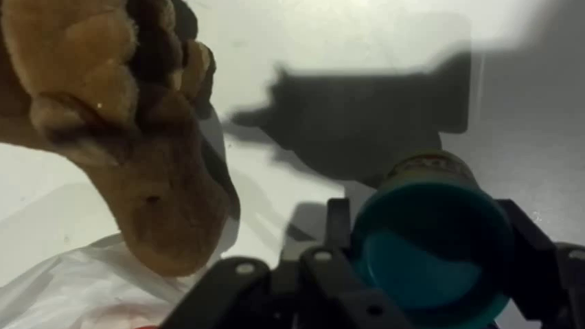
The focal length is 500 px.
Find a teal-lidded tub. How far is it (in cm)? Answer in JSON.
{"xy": [430, 246], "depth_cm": 14.7}
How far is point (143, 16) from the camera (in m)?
0.18
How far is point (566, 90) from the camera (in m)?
0.21
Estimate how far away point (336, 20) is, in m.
0.21
